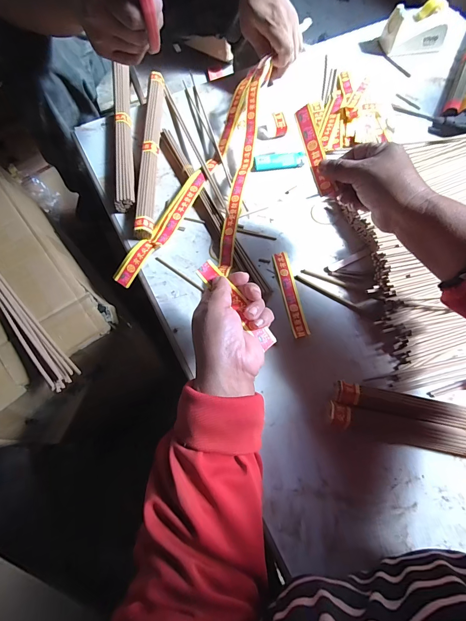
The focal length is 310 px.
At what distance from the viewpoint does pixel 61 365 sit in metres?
0.392

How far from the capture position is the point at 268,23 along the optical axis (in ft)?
1.533

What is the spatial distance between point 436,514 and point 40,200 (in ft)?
3.698

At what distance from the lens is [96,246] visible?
858mm

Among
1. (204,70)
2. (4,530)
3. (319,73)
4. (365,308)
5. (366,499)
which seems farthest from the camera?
(204,70)

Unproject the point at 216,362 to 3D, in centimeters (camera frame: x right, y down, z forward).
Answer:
(-1.4, 4.4, 26.4)

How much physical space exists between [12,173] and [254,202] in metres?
0.880

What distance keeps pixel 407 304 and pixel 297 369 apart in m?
0.148

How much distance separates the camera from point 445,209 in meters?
0.267

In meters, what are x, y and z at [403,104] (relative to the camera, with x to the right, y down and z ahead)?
(0.288, -0.350, 0.527)

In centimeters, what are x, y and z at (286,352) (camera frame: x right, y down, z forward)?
(6.4, 5.1, 37.7)

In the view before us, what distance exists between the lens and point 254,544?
0.247 m

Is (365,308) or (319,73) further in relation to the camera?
(319,73)

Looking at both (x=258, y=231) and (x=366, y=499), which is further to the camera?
(x=258, y=231)

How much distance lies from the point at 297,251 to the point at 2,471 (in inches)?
30.33

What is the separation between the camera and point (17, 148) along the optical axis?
92.1 centimetres

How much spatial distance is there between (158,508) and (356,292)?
1.071ft

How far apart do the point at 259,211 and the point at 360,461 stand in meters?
0.344

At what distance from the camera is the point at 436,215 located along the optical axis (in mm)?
268

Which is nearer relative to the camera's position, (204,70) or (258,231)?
(258,231)

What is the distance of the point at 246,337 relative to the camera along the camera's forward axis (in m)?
0.292

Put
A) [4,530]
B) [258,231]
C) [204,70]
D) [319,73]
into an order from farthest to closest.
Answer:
[204,70] > [4,530] > [319,73] > [258,231]

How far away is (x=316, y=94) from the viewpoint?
542 millimetres
